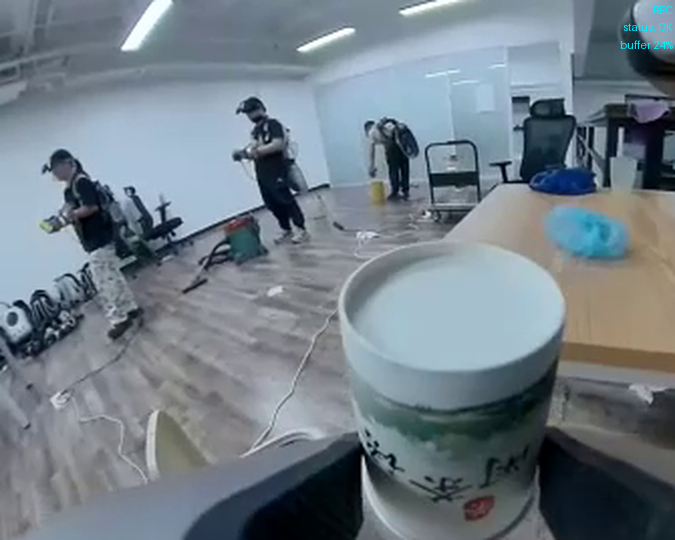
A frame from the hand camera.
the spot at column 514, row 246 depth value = 0.44 meters
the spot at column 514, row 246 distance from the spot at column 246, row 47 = 6.34 meters
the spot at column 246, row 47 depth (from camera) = 5.00 meters
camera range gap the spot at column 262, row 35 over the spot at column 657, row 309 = 4.94 meters
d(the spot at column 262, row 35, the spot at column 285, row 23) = 0.46 meters
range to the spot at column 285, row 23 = 5.07 meters
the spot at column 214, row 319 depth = 2.32 meters
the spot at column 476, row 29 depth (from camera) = 4.01 meters
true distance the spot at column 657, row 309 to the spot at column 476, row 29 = 5.89 meters
